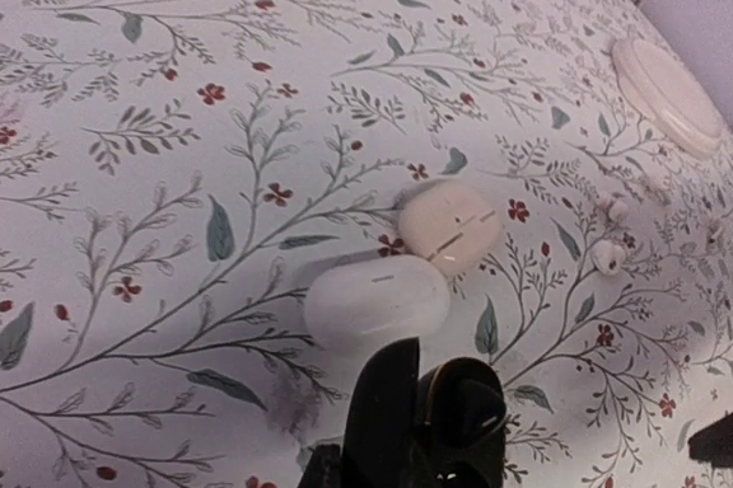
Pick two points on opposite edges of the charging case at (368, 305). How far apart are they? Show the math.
True size ≈ 6.5 cm
Endpoints: (304, 318), (448, 291)
Size in pixels = √((448 − 304)² + (318 − 291)²) = 147 px
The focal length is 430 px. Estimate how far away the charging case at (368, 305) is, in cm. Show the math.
Depth = focal length × true size / size in pixels = 430 × 6.5 / 147 = 19.0 cm
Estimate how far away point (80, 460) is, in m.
0.133
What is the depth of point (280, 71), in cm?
25.4
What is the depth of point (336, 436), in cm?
17.0
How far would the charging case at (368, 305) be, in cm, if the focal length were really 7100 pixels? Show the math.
Depth = focal length × true size / size in pixels = 7100 × 6.5 / 147 = 313.9 cm
